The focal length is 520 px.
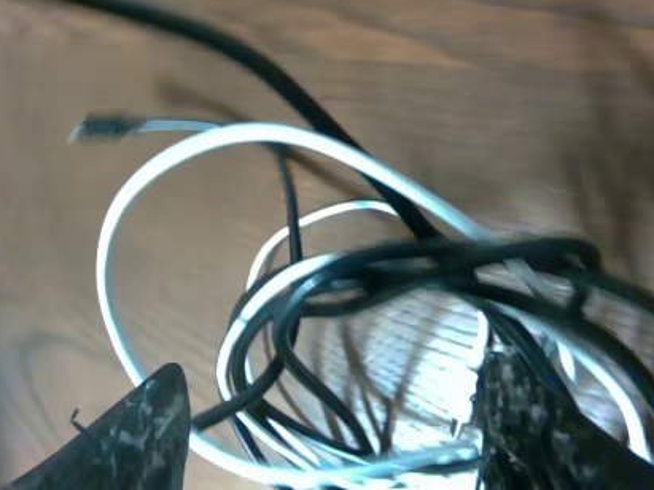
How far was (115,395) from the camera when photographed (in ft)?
0.967

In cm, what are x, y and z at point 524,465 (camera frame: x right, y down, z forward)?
(2.6, 2.9, 6.8)

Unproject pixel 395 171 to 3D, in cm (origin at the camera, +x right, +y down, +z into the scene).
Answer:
(2.5, -2.8, 19.1)

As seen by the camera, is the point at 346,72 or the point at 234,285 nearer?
the point at 346,72

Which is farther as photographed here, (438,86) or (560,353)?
(438,86)

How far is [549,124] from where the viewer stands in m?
0.162

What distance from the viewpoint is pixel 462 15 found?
17.7 cm

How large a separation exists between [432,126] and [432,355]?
82mm

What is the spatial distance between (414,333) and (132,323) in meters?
0.169

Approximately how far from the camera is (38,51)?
0.348m

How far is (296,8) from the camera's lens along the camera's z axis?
219 mm

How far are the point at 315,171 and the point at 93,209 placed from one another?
16.7 centimetres

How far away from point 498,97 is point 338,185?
6.9 cm

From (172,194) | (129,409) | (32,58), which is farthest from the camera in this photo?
(32,58)

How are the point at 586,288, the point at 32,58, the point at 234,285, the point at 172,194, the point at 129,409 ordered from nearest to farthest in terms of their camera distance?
1. the point at 129,409
2. the point at 586,288
3. the point at 234,285
4. the point at 172,194
5. the point at 32,58

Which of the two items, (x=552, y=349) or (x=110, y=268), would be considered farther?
(x=110, y=268)

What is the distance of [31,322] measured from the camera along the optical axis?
35.2 cm

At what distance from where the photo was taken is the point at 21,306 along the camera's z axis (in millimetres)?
359

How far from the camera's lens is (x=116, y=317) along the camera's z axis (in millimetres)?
292

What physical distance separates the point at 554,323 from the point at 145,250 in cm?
21.3

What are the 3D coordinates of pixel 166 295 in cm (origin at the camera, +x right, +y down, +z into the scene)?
(-8.4, 2.6, 26.9)

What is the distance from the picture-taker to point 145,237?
279 millimetres

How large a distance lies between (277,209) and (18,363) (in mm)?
259
